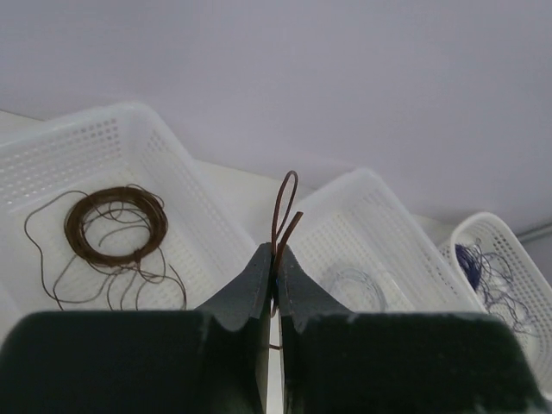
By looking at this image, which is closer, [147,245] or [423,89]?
[423,89]

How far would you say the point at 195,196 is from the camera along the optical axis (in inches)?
19.25

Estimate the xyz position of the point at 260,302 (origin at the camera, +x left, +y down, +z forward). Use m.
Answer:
(0.001, 0.022, 0.084)

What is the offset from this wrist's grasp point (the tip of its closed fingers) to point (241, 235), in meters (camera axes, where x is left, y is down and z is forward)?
(0.031, 0.012, 0.311)

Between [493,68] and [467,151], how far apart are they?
17.1cm

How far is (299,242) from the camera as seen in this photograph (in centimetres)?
60.4

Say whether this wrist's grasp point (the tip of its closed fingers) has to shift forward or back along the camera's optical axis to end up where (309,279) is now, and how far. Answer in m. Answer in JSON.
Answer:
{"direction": "back", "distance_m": 0.050}

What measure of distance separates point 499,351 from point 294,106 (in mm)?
477

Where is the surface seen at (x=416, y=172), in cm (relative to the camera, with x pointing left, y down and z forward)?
(-27.7, -7.7, 60.8)

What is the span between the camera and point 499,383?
0.028m

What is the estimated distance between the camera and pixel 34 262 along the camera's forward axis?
44.7 cm

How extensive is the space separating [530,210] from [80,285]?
2.860ft

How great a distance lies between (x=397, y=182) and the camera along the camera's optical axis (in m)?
0.642

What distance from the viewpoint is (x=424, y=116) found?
476 millimetres

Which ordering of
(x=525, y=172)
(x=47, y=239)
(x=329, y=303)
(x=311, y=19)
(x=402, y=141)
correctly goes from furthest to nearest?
(x=525, y=172), (x=402, y=141), (x=47, y=239), (x=311, y=19), (x=329, y=303)

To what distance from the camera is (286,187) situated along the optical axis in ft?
2.157

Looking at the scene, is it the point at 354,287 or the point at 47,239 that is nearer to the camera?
the point at 47,239

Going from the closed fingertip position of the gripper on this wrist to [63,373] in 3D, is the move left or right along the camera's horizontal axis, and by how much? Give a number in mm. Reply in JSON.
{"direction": "left", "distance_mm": 16}

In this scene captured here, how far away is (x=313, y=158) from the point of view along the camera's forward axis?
587 mm

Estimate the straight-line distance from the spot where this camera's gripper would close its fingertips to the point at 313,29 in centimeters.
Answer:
31.7

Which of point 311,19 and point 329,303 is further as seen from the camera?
point 311,19

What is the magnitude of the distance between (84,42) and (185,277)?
0.334 metres

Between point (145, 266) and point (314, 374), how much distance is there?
502 millimetres

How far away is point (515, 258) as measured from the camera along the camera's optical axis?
736mm

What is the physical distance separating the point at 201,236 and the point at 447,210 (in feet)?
1.797

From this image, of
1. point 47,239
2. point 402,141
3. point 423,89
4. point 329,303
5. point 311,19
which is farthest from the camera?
point 402,141

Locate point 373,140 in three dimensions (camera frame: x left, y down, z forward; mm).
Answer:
(-174, -119, 532)
